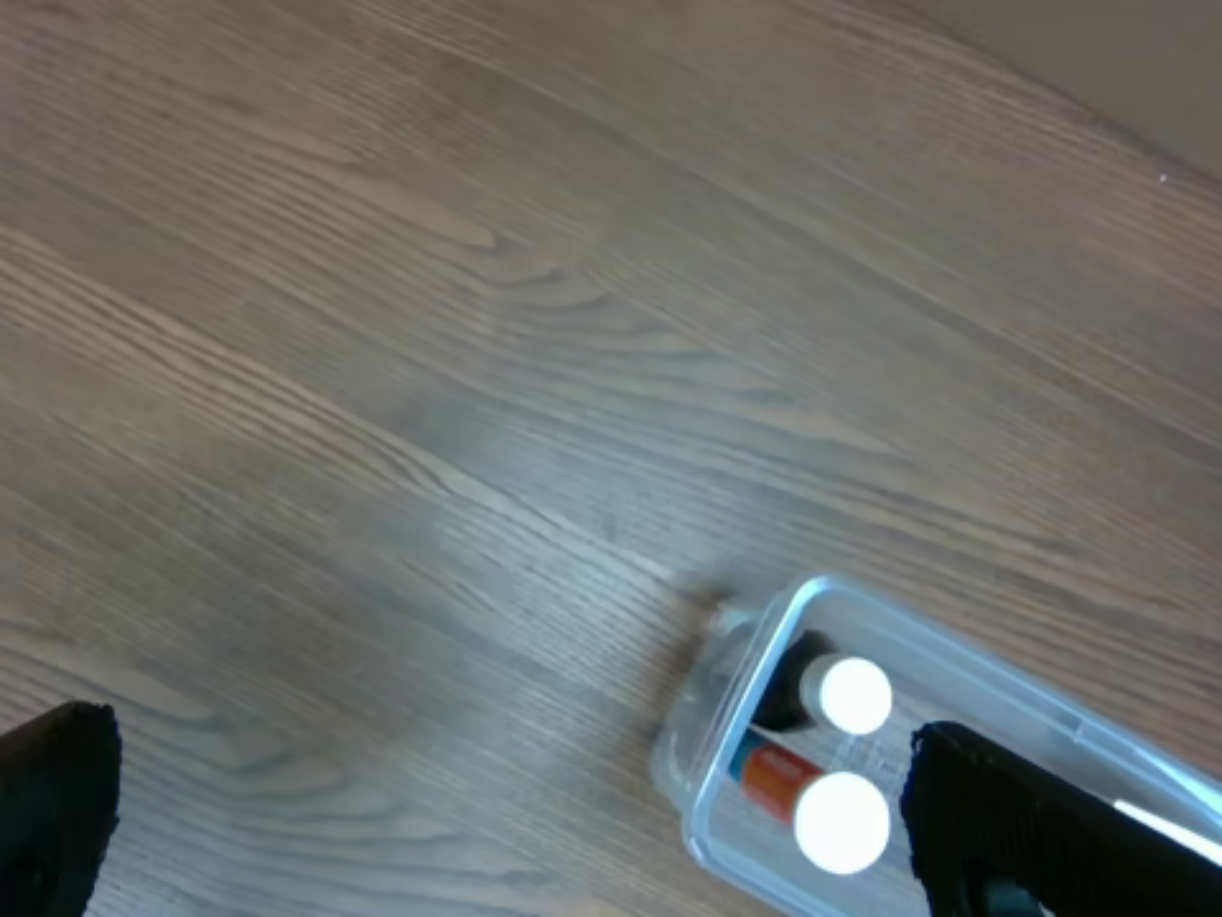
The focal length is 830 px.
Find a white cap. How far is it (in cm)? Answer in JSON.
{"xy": [843, 813], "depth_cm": 29.3}
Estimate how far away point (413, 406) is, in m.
0.432
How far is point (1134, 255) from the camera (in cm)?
49.7
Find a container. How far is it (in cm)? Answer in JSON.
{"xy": [955, 686], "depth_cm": 44.7}
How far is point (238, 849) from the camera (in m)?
0.395
